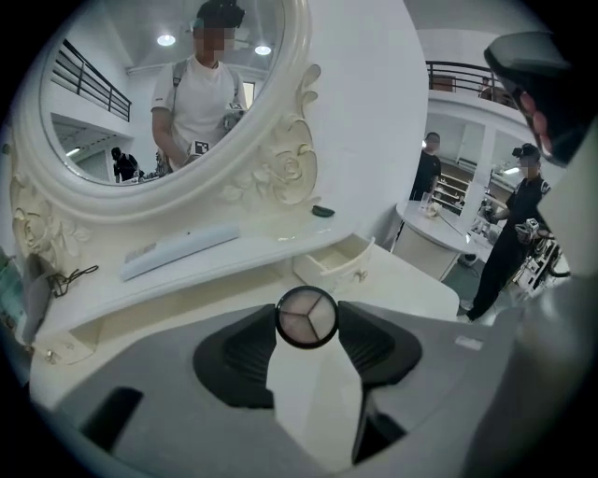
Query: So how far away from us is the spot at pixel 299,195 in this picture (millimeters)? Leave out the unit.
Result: 319
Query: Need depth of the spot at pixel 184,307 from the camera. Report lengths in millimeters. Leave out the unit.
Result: 182
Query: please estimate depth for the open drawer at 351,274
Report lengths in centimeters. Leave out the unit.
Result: 22.5
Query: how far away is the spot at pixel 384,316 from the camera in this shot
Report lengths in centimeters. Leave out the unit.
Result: 6.1
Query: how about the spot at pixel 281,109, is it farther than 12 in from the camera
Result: no
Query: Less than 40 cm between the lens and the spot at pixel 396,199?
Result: no
